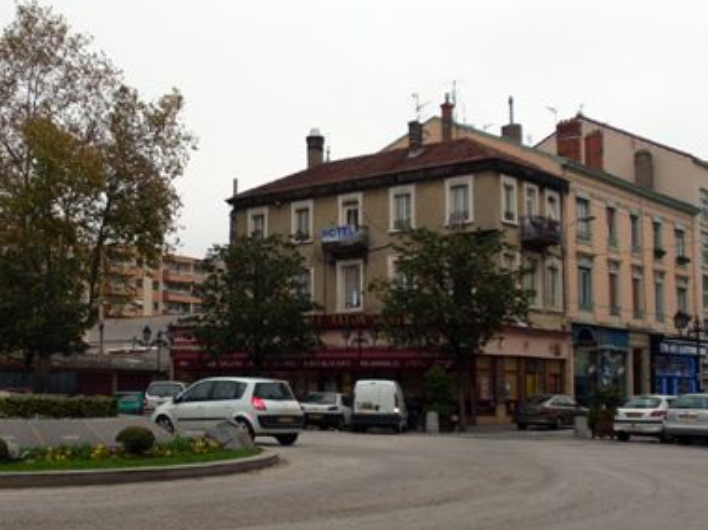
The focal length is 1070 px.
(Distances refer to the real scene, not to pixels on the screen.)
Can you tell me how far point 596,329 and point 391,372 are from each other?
1143 centimetres

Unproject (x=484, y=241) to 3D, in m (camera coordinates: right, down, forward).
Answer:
(5.00, -0.89, 42.80)

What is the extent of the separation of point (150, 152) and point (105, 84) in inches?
126

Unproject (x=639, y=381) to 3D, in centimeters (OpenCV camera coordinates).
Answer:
(1474, 612, 5831)

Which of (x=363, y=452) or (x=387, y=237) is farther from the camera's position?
(x=387, y=237)

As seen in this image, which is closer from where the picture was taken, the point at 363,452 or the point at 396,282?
the point at 363,452

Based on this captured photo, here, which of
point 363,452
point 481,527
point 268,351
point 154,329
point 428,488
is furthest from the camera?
point 154,329

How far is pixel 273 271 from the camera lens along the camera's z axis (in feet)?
156

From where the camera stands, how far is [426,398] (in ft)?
132

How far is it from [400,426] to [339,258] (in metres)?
16.5

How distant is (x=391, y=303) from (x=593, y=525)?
29.9 meters

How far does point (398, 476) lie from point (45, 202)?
25830 millimetres

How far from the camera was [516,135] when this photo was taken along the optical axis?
58871 millimetres

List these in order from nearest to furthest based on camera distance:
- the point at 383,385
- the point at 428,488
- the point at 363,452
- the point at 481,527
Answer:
the point at 481,527 < the point at 428,488 < the point at 363,452 < the point at 383,385

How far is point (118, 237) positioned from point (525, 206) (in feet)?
62.2

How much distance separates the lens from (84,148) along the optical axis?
40365 mm

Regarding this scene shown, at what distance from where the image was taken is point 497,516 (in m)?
12.7

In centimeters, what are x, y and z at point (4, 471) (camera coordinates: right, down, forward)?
(-498, 296, 1484)

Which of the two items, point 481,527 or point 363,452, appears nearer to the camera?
point 481,527

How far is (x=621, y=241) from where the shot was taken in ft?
188

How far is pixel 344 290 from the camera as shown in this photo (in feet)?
173

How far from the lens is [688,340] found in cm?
5940

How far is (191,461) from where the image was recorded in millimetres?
17463
